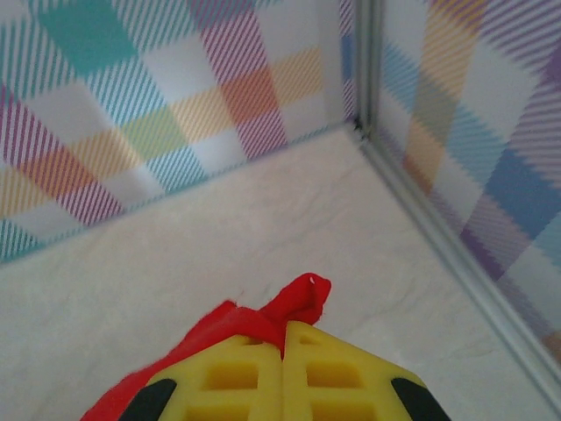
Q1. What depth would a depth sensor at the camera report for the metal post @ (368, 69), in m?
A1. Measured from the camera, the metal post @ (368, 69) is 0.595 metres away.

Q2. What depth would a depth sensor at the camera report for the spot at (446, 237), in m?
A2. Measured from the camera, the spot at (446, 237) is 0.535 metres away.

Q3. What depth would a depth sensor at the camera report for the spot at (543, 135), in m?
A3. Measured from the camera, the spot at (543, 135) is 0.340 metres away.

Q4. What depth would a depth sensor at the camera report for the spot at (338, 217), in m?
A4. Measured from the camera, the spot at (338, 217) is 0.565 metres away.

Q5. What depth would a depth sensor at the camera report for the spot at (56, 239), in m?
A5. Measured from the camera, the spot at (56, 239) is 0.675 metres away.

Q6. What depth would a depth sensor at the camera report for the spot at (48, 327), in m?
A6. Measured from the camera, the spot at (48, 327) is 0.556 metres away.

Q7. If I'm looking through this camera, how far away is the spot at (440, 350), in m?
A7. The estimated depth of the spot at (440, 350) from the camera is 0.431 metres.

